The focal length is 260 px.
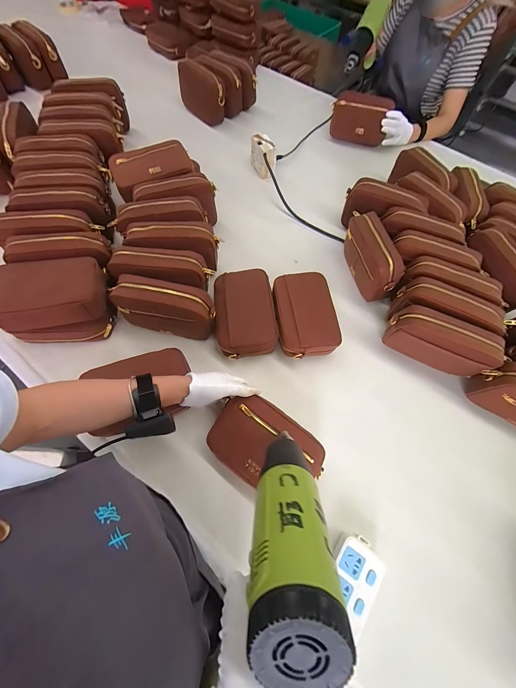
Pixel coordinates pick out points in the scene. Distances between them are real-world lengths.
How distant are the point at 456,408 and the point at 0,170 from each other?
1.20 m

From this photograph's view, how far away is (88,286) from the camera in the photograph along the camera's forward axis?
1.552ft

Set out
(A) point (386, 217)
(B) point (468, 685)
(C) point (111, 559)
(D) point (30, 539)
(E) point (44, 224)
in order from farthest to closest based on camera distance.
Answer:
(A) point (386, 217)
(E) point (44, 224)
(B) point (468, 685)
(C) point (111, 559)
(D) point (30, 539)

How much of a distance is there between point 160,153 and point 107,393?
599 mm

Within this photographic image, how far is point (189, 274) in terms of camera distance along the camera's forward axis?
53.0 cm

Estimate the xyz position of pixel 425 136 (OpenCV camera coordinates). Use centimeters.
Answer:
(59.1, -73.3, 93.0)

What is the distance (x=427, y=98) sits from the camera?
3.292ft

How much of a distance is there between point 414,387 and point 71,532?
23.90 inches

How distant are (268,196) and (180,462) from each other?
2.382 ft

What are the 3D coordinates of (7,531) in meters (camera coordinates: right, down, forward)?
(-0.150, 0.113, 0.158)

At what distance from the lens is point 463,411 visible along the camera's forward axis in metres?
0.54

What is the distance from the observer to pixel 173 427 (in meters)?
0.42

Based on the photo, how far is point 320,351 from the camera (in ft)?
1.79

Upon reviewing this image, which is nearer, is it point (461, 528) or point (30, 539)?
point (30, 539)

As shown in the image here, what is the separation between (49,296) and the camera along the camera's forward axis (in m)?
0.46

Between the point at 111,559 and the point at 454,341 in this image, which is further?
the point at 454,341

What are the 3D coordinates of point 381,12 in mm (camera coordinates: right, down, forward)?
(388, -1042, 827)

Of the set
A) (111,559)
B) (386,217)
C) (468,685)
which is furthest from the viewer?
(386,217)

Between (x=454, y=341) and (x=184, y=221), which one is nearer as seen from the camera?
(x=454, y=341)

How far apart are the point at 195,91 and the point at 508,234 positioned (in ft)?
3.42

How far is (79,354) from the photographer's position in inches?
23.00

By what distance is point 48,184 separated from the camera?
0.58 metres
